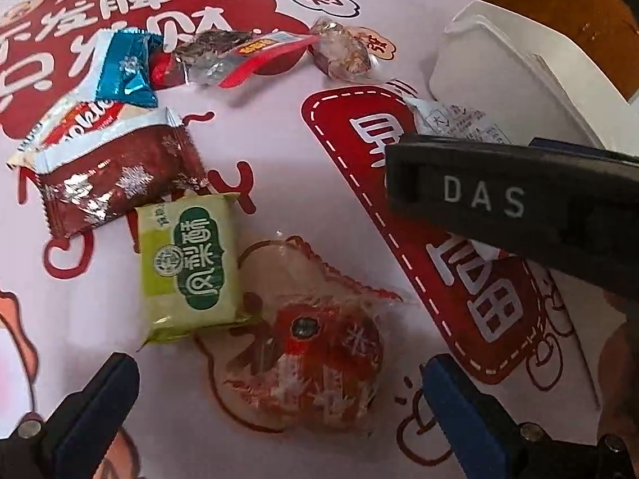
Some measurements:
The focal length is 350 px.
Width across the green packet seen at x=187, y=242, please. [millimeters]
39 millimeters
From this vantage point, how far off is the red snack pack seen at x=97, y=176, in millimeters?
143 millimeters
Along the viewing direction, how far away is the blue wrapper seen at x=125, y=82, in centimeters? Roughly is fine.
17 centimeters
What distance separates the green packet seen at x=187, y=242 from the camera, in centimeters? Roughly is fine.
14 centimeters
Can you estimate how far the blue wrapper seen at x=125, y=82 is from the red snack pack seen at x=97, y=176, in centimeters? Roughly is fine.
7 centimeters
